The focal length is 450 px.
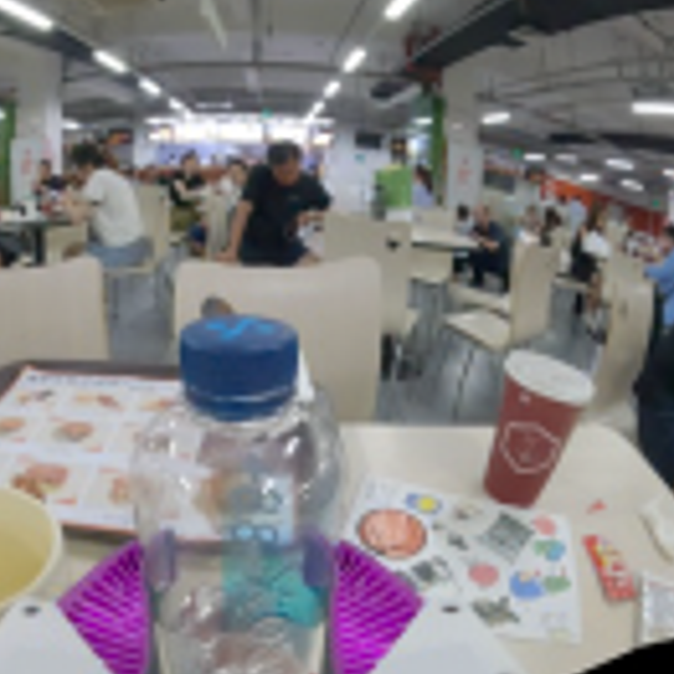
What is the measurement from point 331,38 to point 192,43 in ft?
6.54

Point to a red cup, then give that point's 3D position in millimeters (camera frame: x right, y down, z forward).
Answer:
(532, 424), at (166, 68, 344)

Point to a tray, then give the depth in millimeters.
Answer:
(69, 439), 372 millimeters

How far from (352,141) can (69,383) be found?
7536mm

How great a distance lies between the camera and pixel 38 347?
63.8 cm

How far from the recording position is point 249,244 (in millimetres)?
2513

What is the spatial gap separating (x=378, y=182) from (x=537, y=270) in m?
1.01

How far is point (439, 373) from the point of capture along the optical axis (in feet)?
8.80

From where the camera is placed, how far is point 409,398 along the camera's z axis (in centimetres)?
232.9

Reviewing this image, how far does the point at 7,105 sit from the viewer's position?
4.93 metres

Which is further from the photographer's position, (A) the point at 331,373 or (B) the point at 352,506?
(A) the point at 331,373

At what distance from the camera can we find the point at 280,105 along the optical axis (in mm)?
6854

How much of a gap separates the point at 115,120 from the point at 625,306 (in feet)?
25.34

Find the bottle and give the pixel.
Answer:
(244, 491)

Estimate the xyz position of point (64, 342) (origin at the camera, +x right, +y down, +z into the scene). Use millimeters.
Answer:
(-446, 3, 646)

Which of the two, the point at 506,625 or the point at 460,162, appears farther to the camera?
the point at 460,162

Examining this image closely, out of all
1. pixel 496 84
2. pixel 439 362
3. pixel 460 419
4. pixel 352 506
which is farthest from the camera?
pixel 496 84

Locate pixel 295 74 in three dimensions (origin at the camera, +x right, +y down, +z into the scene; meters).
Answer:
(-0.467, -4.386, 6.572)

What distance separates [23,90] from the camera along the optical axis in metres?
4.83

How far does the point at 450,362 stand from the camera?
9.310ft
